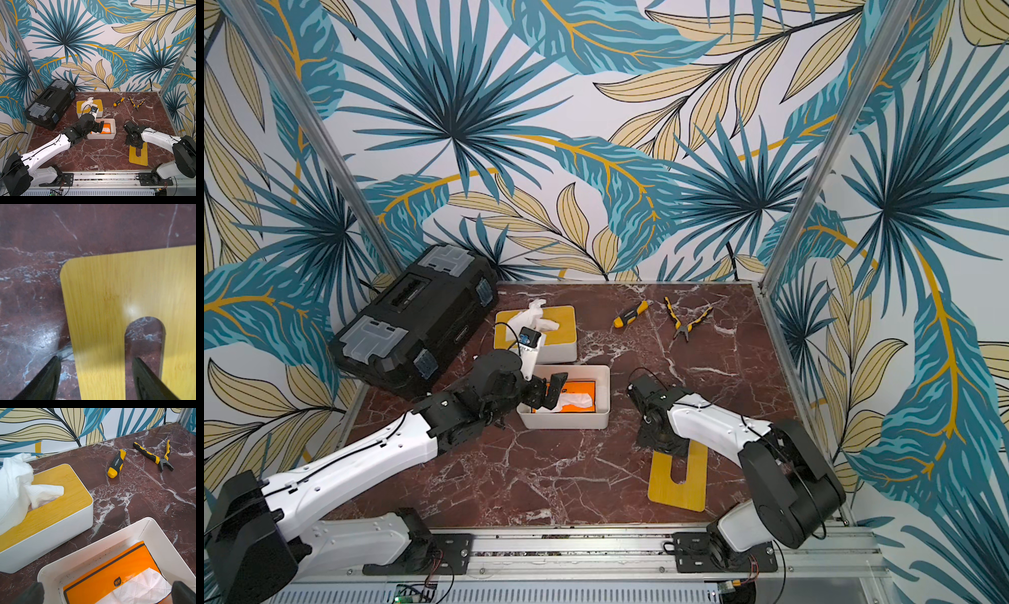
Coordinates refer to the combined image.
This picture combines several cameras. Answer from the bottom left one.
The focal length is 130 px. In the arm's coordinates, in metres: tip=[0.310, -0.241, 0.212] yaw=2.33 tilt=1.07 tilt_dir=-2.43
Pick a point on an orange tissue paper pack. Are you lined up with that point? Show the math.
Orange tissue paper pack: pixel (102, 574)
Spot straight below the gripper: (100, 598)
Gap right in the picture: about 0.003 m
Gap up in the picture: about 0.030 m
Picture right, in the arm's axes = (cos(yaw), sin(yaw)) = (cos(2.33), sin(2.33)) = (-0.688, 0.725)
Picture up, in the arm's axes = (-sin(yaw), cos(yaw)) = (-0.725, -0.688)
Move = gap right * picture right + gap up * picture up = 0.003 * (-0.688, 0.725) + 0.030 * (-0.725, -0.688) = (-0.024, -0.018) m
Target = tip + move = (0.310, -0.241) + (-0.024, -0.018) = (0.286, -0.259) m
Distance to move = sqrt((-0.024)^2 + (-0.018)^2) = 0.030 m
Lined up (within 0.02 m)? 0.030 >= 0.02, so no
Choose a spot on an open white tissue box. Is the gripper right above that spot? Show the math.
Open white tissue box: pixel (160, 541)
Spot straight below the gripper: (100, 598)
Gap right in the picture: about 0.111 m
Gap up in the picture: about 0.086 m
Picture right, in the arm's axes = (cos(yaw), sin(yaw)) = (cos(2.33), sin(2.33)) = (-0.688, 0.725)
Picture up, in the arm's axes = (-sin(yaw), cos(yaw)) = (-0.725, -0.688)
Move = gap right * picture right + gap up * picture up = 0.111 * (-0.688, 0.725) + 0.086 * (-0.725, -0.688) = (-0.139, 0.021) m
Target = tip + move = (0.310, -0.241) + (-0.139, 0.021) = (0.171, -0.220) m
Distance to move = sqrt((-0.139)^2 + 0.021^2) = 0.141 m
Lined up (within 0.02 m)? 0.141 >= 0.02, so no
